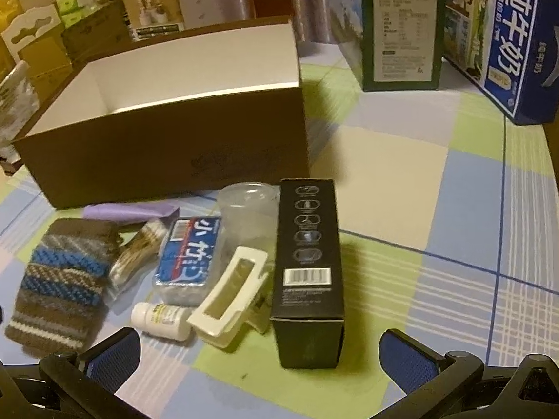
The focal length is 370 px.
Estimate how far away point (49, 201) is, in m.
0.42
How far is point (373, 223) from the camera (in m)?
0.34
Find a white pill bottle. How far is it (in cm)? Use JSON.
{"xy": [161, 320], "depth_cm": 28.0}
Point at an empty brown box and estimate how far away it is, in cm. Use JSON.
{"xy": [164, 160], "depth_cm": 37.3}
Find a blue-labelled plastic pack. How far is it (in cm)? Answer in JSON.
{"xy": [187, 260], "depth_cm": 31.2}
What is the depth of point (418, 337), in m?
0.27
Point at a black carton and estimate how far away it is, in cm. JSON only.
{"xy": [309, 268], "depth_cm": 22.9}
